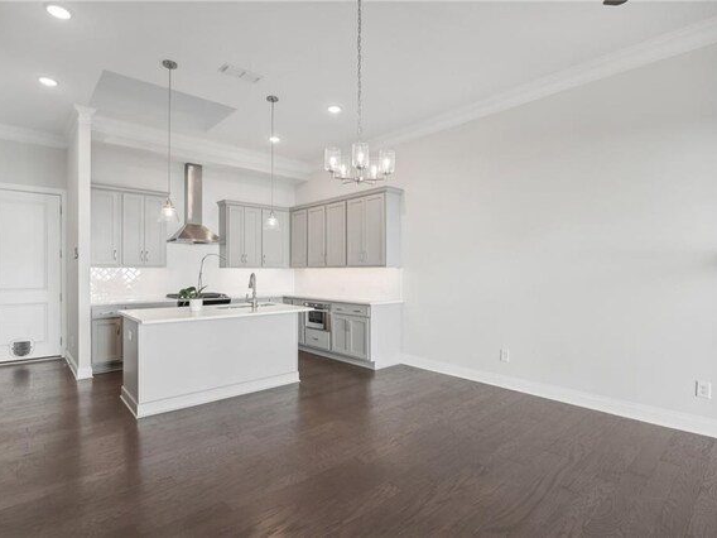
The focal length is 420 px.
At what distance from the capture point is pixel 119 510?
222 centimetres

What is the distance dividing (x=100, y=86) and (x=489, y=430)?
5.03 metres

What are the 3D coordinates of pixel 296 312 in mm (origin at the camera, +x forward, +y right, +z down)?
(4672, -699, 487)

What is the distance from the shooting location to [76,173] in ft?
16.1

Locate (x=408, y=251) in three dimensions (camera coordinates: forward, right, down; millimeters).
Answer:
(5641, 672, -230)

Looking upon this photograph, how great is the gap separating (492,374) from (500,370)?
0.34ft

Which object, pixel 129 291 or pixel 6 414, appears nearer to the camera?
pixel 6 414

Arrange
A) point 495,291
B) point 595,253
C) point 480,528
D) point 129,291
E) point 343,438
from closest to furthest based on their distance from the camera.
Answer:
1. point 480,528
2. point 343,438
3. point 595,253
4. point 495,291
5. point 129,291

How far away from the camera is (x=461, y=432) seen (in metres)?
3.32

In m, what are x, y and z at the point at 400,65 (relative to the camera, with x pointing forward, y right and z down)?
(3.81, 0.39, -1.86)

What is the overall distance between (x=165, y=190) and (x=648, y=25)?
5978 millimetres

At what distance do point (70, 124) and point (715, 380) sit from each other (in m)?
7.07

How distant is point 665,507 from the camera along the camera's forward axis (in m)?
2.30

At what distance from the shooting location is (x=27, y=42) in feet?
11.2

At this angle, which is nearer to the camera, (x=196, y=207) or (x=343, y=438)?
(x=343, y=438)

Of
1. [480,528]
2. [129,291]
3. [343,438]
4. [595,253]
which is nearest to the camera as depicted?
[480,528]

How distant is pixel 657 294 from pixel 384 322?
9.91ft

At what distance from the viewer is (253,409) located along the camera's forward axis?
3824 millimetres

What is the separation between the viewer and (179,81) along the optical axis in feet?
13.5

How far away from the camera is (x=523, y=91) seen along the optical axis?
4317mm

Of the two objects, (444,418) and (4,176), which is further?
(4,176)

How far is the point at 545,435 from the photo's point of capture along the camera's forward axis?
3277 millimetres

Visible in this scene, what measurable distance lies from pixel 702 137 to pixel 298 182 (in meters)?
5.75
